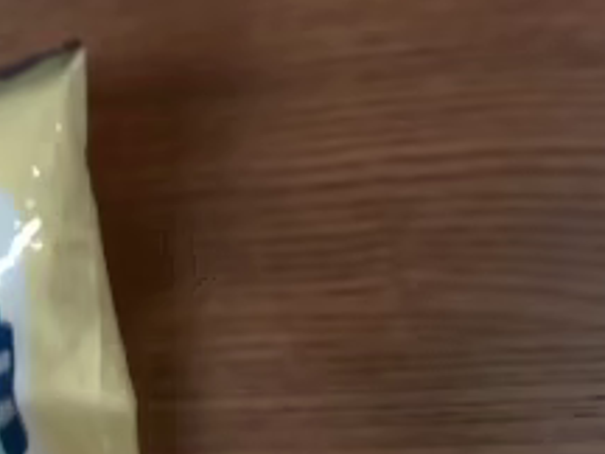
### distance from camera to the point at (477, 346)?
It's about 0.183 m away.

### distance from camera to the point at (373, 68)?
It's about 0.168 m away.

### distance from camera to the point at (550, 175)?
It's about 0.175 m away.

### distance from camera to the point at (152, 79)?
It's about 0.167 m away.

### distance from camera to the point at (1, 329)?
It's about 0.128 m away.

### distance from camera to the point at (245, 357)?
It's about 0.182 m away.

